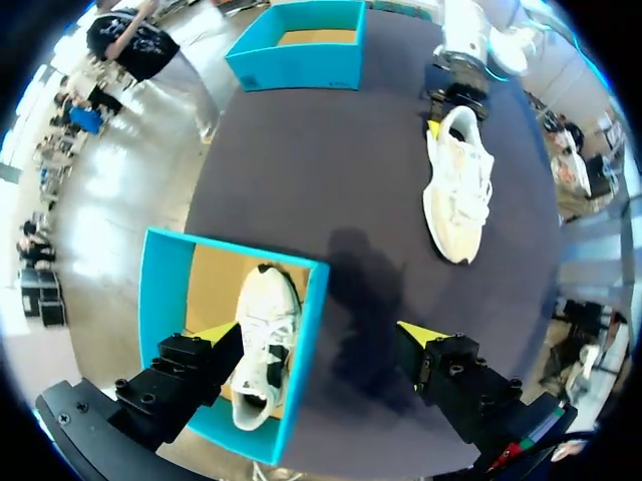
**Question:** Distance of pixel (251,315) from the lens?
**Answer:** 292 millimeters

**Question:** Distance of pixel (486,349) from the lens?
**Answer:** 310 millimeters

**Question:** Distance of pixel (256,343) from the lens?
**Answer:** 280 millimeters

